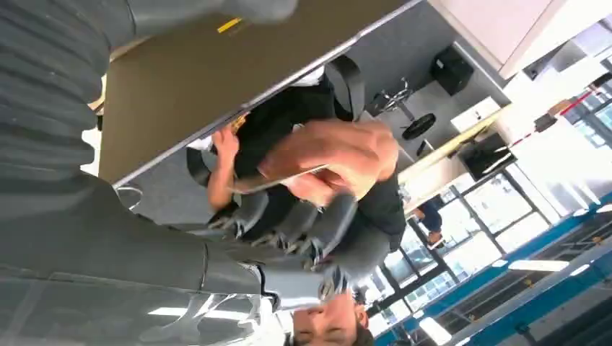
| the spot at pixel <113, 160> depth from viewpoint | 10.3 inches. |
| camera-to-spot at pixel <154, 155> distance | 10.0 inches. |
